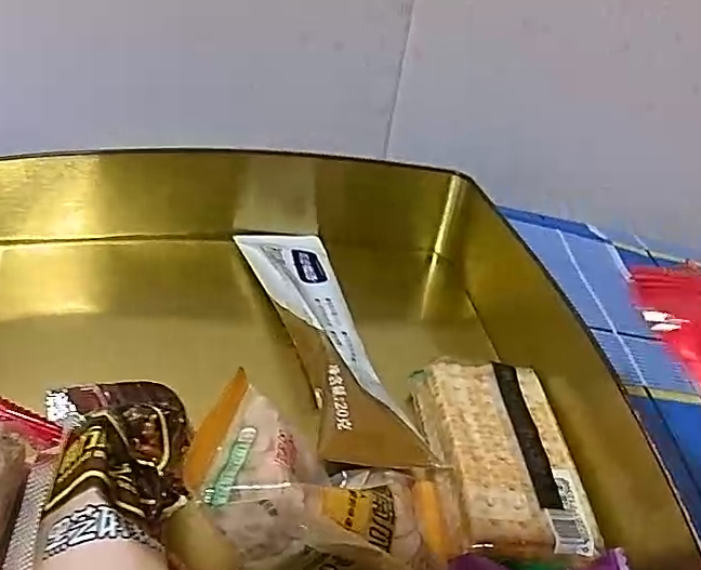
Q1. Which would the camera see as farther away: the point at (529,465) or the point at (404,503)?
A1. The point at (529,465).

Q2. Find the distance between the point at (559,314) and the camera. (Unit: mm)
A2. Approximately 253 mm.

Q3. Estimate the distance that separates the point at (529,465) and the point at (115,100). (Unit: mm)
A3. Approximately 352 mm.

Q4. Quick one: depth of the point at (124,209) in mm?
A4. Approximately 327 mm.

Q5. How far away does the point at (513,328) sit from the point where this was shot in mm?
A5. Approximately 288 mm.

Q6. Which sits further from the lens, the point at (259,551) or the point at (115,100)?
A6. The point at (115,100).

